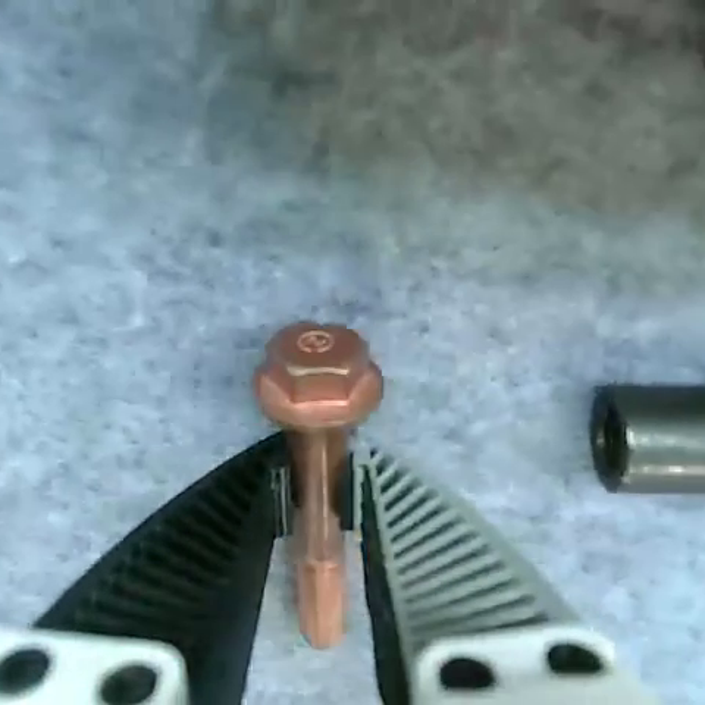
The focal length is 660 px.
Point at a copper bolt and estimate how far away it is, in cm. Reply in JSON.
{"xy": [316, 385], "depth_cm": 9.8}
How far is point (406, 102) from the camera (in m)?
0.089
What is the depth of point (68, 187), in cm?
9.8
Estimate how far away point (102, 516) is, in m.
0.130
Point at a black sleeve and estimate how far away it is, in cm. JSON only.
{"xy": [702, 435], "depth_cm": 9.7}
